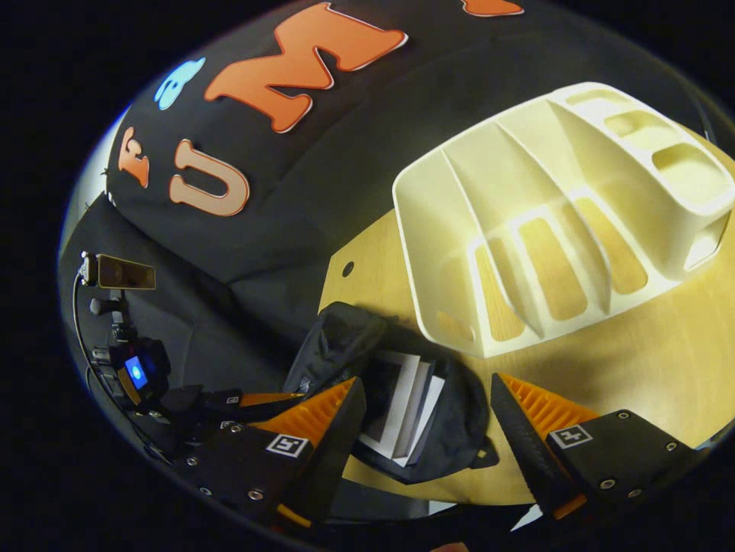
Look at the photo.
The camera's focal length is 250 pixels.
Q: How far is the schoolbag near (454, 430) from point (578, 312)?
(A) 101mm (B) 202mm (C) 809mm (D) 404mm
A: B
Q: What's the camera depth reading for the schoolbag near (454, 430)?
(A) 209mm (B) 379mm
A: A
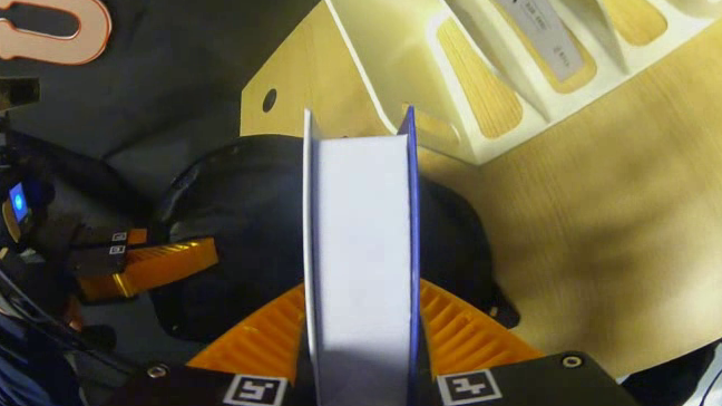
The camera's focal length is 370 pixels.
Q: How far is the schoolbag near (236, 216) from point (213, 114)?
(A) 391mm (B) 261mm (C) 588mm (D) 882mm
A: D
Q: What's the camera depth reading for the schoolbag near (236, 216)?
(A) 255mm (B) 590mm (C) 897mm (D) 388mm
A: A
